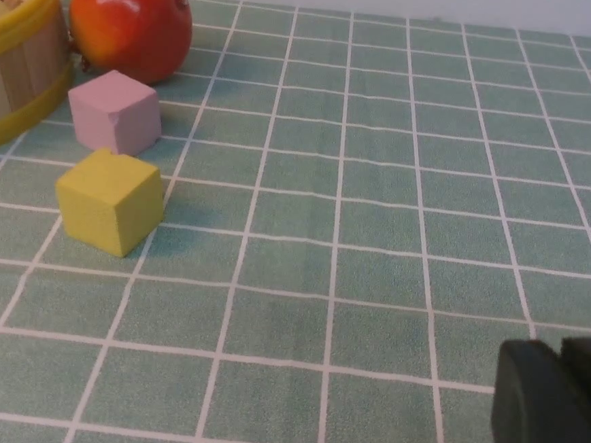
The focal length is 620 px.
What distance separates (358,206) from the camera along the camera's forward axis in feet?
1.138

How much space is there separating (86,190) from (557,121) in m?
0.318

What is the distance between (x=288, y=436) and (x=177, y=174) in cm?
17.5

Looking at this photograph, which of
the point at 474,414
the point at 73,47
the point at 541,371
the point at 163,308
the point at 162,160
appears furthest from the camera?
the point at 73,47

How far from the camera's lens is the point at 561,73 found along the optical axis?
0.484 metres

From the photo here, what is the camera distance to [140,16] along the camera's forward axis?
0.377 m

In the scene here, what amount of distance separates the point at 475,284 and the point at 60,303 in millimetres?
199

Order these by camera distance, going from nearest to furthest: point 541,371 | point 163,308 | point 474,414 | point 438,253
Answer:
point 541,371 → point 474,414 → point 163,308 → point 438,253

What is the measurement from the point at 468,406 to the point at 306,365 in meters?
0.070

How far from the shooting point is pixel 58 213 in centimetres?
32.5

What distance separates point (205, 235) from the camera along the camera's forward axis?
32.1 cm

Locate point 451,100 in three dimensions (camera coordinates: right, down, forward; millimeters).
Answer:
(112, -86, 443)

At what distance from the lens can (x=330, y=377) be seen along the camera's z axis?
0.855ft

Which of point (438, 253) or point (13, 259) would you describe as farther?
point (438, 253)

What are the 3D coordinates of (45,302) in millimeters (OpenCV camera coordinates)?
(-113, 37, 280)

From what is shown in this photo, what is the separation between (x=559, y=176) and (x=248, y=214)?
19.7 cm

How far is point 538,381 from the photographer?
0.290 ft

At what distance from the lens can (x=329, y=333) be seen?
0.914 feet

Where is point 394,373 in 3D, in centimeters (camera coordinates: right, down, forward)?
(4.3, 6.6, 26.5)

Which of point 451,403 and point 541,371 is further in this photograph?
point 451,403

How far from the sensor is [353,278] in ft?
1.001

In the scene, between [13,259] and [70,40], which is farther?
[70,40]

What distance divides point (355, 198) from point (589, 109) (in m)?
0.212
